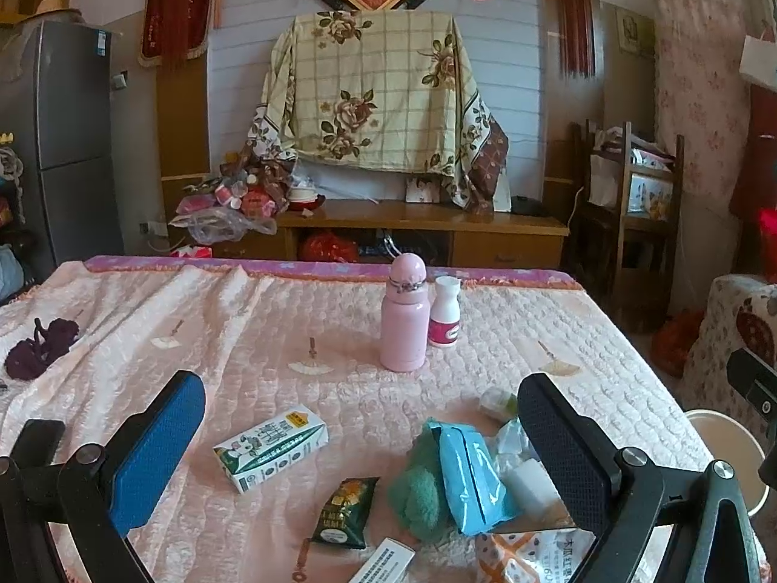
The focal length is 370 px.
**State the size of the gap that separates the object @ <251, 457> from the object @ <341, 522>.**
approx. 0.06 m

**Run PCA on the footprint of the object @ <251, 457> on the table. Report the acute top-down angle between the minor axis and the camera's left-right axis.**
approx. 44 deg

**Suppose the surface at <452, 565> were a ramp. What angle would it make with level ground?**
approx. 0 deg

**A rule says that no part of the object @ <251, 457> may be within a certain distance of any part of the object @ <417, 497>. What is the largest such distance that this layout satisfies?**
approx. 0.10 m

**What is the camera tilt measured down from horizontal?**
approx. 25 deg

